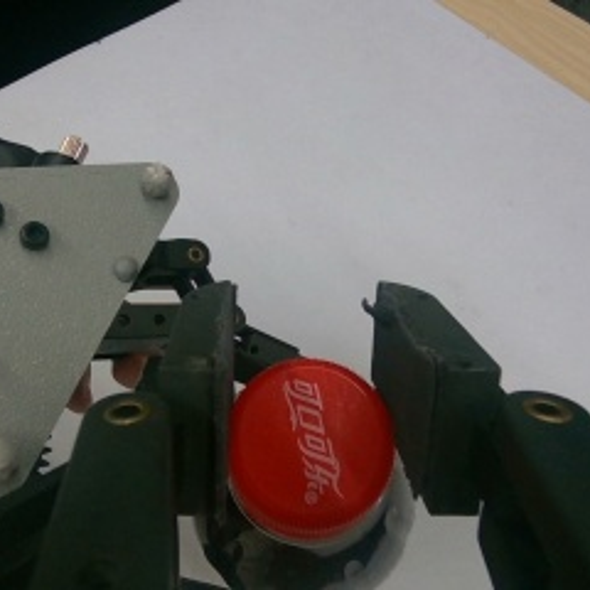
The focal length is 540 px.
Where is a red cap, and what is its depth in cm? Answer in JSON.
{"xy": [310, 424], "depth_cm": 9.4}
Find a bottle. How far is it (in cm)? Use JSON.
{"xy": [313, 532], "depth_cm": 9.0}
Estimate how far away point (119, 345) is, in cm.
14.1
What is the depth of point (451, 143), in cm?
36.1
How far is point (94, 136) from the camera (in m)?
0.387
